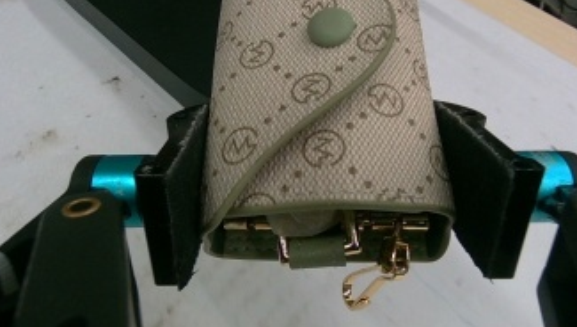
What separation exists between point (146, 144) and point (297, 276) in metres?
0.110

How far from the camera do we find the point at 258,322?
0.562 ft

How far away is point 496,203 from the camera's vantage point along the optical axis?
0.077 meters

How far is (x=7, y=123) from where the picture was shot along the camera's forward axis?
0.220m

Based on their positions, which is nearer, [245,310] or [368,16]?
[368,16]

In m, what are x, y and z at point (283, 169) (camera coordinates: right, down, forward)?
(-0.001, 0.001, 0.085)

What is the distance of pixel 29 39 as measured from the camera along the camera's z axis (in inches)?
10.04

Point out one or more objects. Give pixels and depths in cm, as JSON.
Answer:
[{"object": "beige monogrammed key case", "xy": [318, 109], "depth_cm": 8.6}]

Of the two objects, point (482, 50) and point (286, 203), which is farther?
point (482, 50)

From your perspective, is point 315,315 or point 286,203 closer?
point 286,203

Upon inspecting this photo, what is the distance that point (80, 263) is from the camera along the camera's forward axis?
5.9 cm

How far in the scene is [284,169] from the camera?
0.085 m

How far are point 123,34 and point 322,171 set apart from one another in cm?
19.4

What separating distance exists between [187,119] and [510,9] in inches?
12.96

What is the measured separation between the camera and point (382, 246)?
9.2 centimetres

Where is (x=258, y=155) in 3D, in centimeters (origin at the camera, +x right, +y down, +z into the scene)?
(-0.7, -0.2, 8.6)

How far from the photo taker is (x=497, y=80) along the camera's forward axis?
255mm

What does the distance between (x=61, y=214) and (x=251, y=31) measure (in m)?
0.061
